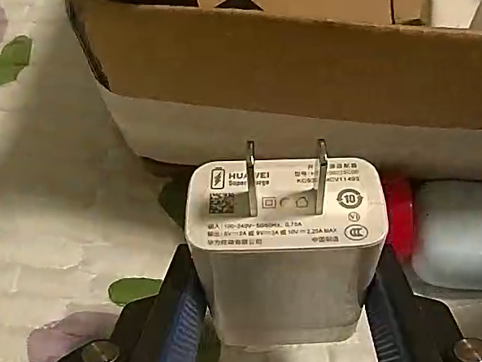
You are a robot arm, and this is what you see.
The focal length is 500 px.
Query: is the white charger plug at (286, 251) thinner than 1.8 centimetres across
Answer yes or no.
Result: No
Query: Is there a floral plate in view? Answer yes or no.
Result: No
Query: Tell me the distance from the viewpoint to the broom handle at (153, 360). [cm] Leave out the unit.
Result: No broom handle in view
